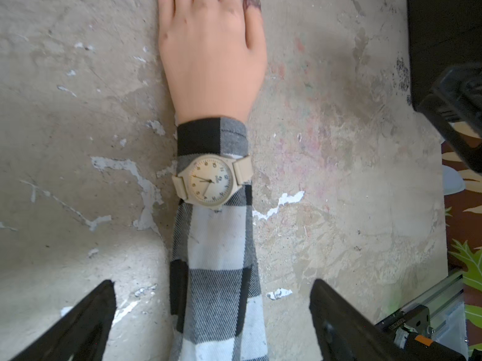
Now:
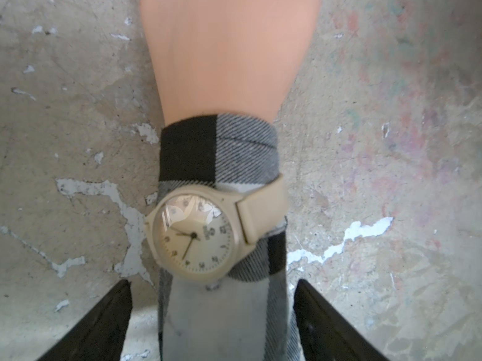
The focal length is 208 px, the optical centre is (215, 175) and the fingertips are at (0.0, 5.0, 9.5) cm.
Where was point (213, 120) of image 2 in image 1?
[218, 120]
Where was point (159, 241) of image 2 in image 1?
[188, 186]
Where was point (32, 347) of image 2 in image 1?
[68, 288]
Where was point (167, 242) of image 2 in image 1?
[193, 187]
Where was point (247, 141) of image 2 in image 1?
[235, 132]
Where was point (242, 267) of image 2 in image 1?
[234, 198]
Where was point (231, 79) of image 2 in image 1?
[225, 99]
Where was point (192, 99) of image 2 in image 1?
[202, 107]
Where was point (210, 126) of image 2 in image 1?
[216, 123]
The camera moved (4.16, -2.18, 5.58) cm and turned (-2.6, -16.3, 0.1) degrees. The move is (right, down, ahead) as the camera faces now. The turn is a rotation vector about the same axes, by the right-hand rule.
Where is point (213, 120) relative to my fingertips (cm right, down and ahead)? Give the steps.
Same point in image 1: (218, 120)
Lens distortion: small
Corrected for the turn = (218, 120) rotated by (2.6, 16.3, -0.1) degrees = (279, 107)
Disparity in x = 279 - 213 = 66 px
Pixels from centre = 279 - 215 = 64 px
Depth = (focal length * move right - pixels from centre * move ahead) / disparity = (208 * 4.16 - 64 * 5.58) / 66 = (865.28 - 357.12) / 66 = 508.16 / 66 = 7.7 cm
Right of the camera ~ 0.0 cm
Down from the camera ~ -1.9 cm
From the fingertips = (right, down, depth) - fingertips = (0.0, -1.9, 7.7) - (0.0, 5.0, 9.5) = (0.0, -6.9, -1.8) cm
Between the fingers? no
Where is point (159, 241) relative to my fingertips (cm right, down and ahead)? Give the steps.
Same point in image 1: (188, 186)
Lens distortion: small
Corrected for the turn = (188, 186) rotated by (2.6, 16.3, -0.1) degrees = (248, 177)
Disparity in x = 248 - 159 = 89 px
Pixels from centre = 248 - 215 = 33 px
Depth = (focal length * move right - pixels from centre * move ahead) / disparity = (208 * 4.16 - 33 * 5.58) / 89 = (865.28 - 184.14) / 89 = 681.14 / 89 = 7.7 cm
Right of the camera = (x - centre x) * depth / focal length = (159 - 215) * 7.7 / 208 = -2.1 cm
Down from the camera = (y - centre y) * depth / focal length = (241 - 175) * 7.7 / 208 = 2.4 cm
From the fingertips = (right, down, depth) - fingertips = (-2.1, 2.4, 7.7) - (0.0, 5.0, 9.5) = (-2.1, -2.6, -1.8) cm
Between the fingers? no
